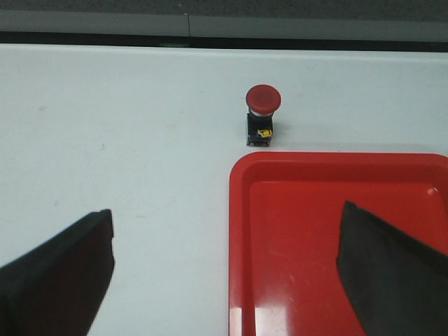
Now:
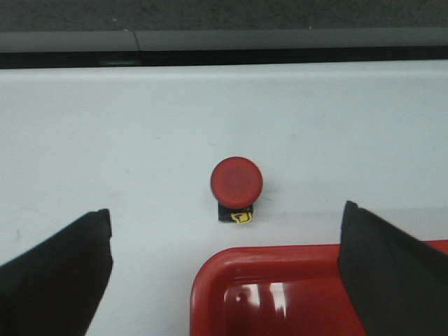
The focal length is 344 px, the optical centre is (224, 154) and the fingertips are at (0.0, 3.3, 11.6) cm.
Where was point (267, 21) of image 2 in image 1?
[283, 10]
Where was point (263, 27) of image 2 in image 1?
[280, 16]
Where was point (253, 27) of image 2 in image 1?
[273, 15]
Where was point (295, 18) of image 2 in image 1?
[302, 8]
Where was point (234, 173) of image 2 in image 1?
[262, 93]
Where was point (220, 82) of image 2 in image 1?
[247, 59]
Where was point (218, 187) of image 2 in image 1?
[251, 100]
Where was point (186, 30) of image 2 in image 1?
[227, 16]
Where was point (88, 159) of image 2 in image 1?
[152, 104]
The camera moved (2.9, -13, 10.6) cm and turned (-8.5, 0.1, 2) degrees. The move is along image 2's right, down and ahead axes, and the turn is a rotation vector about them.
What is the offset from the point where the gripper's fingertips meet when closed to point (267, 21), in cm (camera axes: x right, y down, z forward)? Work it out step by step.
Same point in image 1: (283, 10)
Lens distortion: small
Corrected for the turn = (283, 10) rotated by (8.5, -0.1, -2) degrees = (281, -57)
Shift in y = -57 − 21 = -78 px
Pixels from centre = -57 − 154 = -211 px
Depth = (focal length × move down − pixels from centre × move ahead) / shift = (344 × (-13) − (-211) × 10.6) / (-78) = (-4472 − (-2236.6)) / (-78) = -2235.4 / (-78) = 28.7 cm
Right of the camera ≈ 3.5 cm
Down from the camera ≈ -10.9 cm
From the fingertips = (right, down, depth) − fingertips = (3.5, -10.9, 28.7) − (0.0, 3.3, 11.6) = (3.5, -14.2, 17.1) cm
If I closed now, would that point be between the fingertips? no
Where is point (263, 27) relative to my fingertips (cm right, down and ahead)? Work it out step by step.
Same point in image 1: (280, 16)
Lens distortion: small
Corrected for the turn = (280, 16) rotated by (8.5, -0.1, -2) degrees = (277, -50)
Shift in y = -50 − 27 = -77 px
Pixels from centre = -50 − 154 = -204 px
Depth = (focal length × move down − pixels from centre × move ahead) / shift = (344 × (-13) − (-204) × 10.6) / (-77) = (-4472 − (-2162.4)) / (-77) = -2309.6 / (-77) = 30.0 cm
Right of the camera ≈ 3.4 cm
Down from the camera ≈ -10.9 cm
From the fingertips = (right, down, depth) − fingertips = (3.4, -10.9, 30.0) − (0.0, 3.3, 11.6) = (3.4, -14.2, 18.4) cm
If I closed now, would that point be between the fingertips? no
